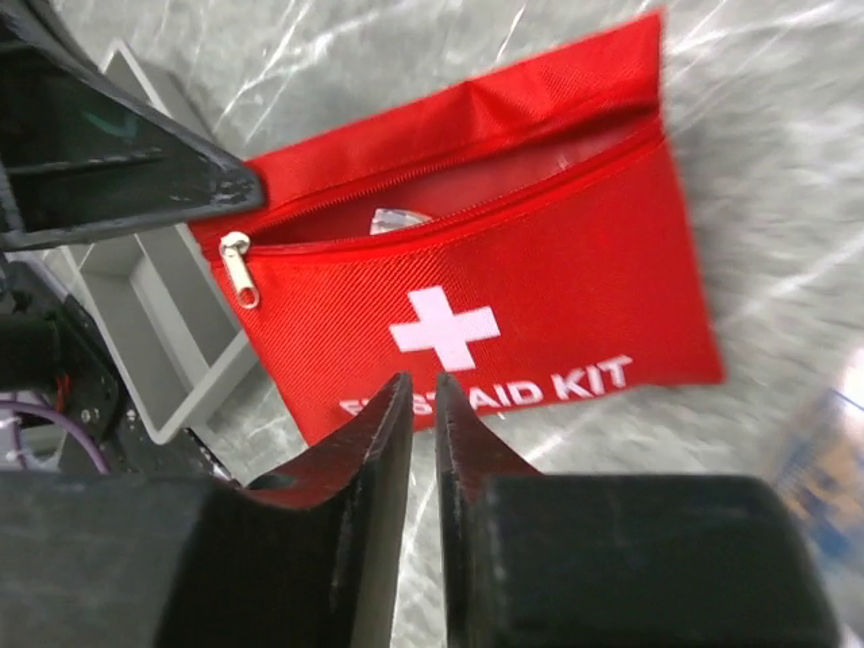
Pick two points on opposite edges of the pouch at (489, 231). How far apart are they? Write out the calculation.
Real span ≈ 17.1 cm
Endpoints: (217, 280), (683, 198)
Span in pixels = √((683 − 217)² + (280 − 198)²) = 473 px
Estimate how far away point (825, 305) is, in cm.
19.1
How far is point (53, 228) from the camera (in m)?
0.183
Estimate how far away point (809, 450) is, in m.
0.182
